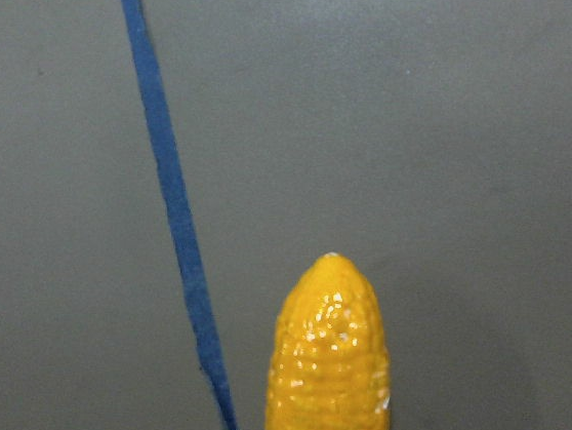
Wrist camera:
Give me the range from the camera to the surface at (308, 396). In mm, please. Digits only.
132
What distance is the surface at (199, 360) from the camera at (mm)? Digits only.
185
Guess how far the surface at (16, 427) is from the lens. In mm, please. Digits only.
197
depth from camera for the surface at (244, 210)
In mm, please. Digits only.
182
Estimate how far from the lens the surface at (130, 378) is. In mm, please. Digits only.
189
